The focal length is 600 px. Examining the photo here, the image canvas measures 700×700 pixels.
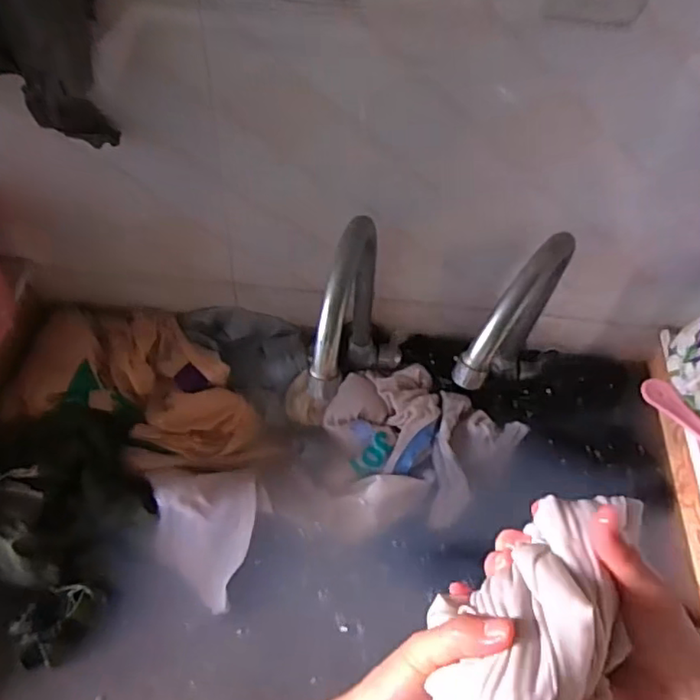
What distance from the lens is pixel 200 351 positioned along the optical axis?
64.5cm

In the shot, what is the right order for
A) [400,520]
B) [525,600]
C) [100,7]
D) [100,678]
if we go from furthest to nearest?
[400,520], [100,678], [100,7], [525,600]

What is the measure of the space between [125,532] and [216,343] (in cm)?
21.3

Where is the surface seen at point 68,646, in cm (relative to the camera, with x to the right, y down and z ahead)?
(-23.5, 24.5, 48.9)

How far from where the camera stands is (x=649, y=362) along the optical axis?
68.7cm

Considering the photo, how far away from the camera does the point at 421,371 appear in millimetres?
650

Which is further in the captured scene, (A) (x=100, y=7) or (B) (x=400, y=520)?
(B) (x=400, y=520)

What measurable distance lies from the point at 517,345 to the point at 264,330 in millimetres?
269

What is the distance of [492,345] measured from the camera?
0.43 meters

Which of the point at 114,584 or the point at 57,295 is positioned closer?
the point at 114,584

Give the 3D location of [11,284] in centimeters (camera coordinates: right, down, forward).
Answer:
(-35.9, -6.9, 61.1)

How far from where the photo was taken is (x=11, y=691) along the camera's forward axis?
0.47 meters

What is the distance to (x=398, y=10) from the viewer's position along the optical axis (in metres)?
0.39

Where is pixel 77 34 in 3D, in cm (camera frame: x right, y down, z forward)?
(-18.0, -20.7, 37.9)

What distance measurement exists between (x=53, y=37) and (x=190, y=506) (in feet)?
1.30

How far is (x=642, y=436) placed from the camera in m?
0.65

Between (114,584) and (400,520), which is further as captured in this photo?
(400,520)

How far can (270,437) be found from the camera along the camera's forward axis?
611 mm

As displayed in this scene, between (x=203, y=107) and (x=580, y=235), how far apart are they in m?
0.33

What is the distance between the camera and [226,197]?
1.781 feet

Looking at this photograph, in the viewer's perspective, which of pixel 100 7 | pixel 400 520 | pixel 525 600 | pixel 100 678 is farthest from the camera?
pixel 400 520

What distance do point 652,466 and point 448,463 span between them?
0.21m

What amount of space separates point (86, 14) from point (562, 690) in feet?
1.55
